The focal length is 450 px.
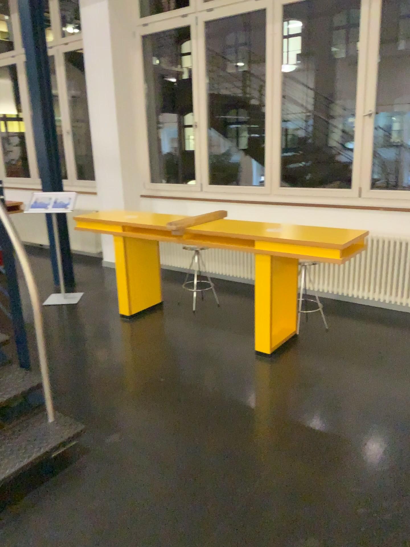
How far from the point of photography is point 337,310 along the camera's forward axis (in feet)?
13.2

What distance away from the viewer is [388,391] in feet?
9.02

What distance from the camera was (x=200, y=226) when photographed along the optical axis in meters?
3.46

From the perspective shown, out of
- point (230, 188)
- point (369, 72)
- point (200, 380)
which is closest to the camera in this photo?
point (200, 380)

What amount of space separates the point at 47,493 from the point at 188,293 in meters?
2.79

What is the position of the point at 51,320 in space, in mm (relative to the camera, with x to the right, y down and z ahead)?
(-1350, 468, 4016)

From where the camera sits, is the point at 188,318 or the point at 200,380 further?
the point at 188,318

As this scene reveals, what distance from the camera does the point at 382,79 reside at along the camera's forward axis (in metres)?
3.84

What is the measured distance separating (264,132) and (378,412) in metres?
2.96

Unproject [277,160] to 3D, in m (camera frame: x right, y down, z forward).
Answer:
(0.74, -1.09, 4.61)

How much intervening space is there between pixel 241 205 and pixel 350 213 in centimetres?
113

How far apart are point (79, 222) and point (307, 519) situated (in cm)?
330

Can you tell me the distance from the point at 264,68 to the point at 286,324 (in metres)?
2.59

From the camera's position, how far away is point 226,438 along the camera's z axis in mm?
2379

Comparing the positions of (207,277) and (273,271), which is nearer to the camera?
(273,271)

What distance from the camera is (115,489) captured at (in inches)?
80.4

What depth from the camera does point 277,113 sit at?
4.50 m

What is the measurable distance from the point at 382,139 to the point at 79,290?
3.34 metres

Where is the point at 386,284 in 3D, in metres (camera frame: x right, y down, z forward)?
(1.62, 0.15, 4.04)

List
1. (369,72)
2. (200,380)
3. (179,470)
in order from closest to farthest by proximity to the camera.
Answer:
(179,470) < (200,380) < (369,72)

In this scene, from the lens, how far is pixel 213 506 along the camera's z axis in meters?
1.93

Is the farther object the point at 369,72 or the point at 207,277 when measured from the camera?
the point at 207,277

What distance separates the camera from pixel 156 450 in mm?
2289
